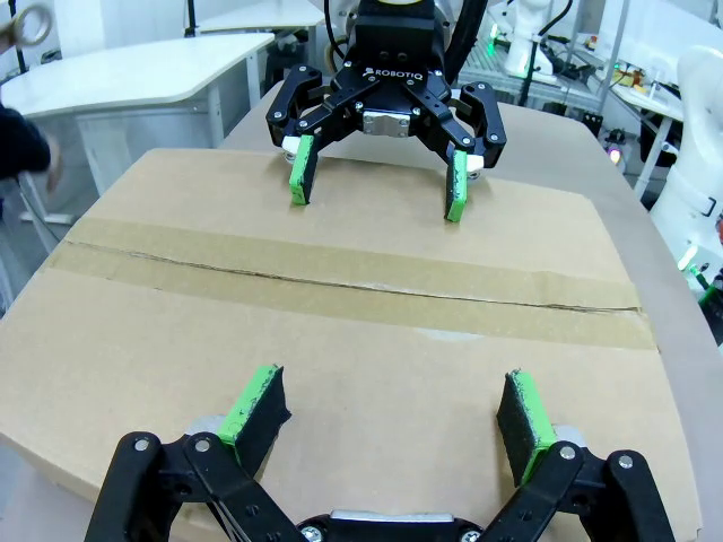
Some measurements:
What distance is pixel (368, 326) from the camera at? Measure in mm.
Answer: 179 mm
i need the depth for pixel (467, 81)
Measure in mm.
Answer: 1376 mm
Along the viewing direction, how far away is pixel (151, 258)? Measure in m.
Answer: 0.201 m
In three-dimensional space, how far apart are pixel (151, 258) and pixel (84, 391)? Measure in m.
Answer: 0.087 m
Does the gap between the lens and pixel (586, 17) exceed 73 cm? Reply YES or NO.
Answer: YES
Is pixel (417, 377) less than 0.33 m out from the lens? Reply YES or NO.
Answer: YES
